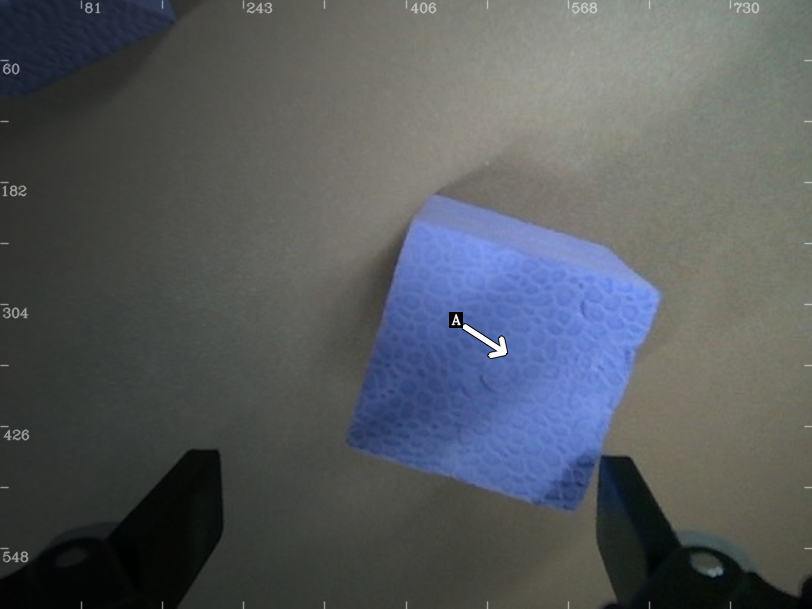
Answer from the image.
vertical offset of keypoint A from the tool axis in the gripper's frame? 0.040 m up
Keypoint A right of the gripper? yes
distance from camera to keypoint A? 0.146 m
